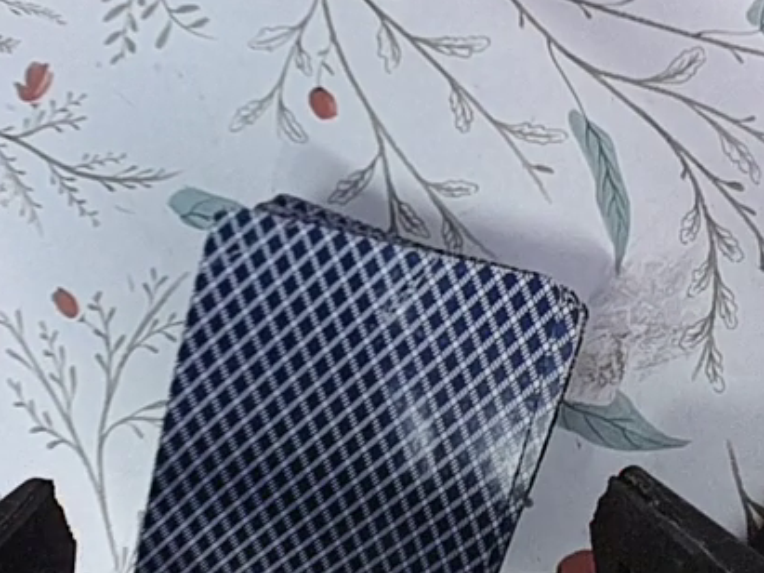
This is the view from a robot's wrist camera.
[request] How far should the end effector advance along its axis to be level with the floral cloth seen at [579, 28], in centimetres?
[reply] 7.2 cm.
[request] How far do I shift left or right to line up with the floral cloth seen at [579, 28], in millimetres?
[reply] Right by 56 mm.
